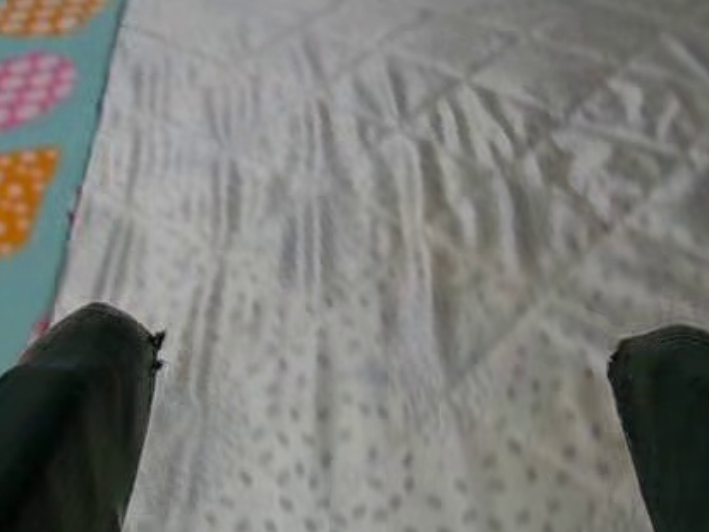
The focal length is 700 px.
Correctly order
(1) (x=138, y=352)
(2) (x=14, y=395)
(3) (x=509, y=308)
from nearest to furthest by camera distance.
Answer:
(2) (x=14, y=395) → (1) (x=138, y=352) → (3) (x=509, y=308)

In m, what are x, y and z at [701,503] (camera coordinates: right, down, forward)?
(0.040, 0.028, 0.080)

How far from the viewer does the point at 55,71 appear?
68.5 cm

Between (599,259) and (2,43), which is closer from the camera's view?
(599,259)

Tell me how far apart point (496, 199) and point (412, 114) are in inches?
4.97

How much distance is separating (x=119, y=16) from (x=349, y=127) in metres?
0.34

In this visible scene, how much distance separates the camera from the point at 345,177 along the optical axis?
1.756 feet

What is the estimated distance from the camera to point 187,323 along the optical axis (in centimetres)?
44.1

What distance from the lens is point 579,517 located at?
1.105ft

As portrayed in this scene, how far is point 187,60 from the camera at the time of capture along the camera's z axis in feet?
2.23

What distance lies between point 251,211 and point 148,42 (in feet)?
1.00

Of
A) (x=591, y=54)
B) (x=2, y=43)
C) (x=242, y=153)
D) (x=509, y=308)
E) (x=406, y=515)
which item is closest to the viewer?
(x=406, y=515)

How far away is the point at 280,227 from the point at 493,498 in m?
0.24

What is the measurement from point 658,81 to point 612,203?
0.565 feet

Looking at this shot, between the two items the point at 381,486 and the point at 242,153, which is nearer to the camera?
the point at 381,486

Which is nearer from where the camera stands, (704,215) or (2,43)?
(704,215)

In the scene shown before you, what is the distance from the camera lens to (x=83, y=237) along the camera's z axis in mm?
507

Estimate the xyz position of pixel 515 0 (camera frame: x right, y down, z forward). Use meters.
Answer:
(0.161, -0.265, 0.724)

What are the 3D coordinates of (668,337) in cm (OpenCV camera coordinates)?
(4.3, 1.0, 9.7)

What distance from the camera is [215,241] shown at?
0.49 metres

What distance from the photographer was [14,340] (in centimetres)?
43.8

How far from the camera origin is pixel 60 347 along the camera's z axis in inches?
3.18

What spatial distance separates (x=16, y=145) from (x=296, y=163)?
0.25m
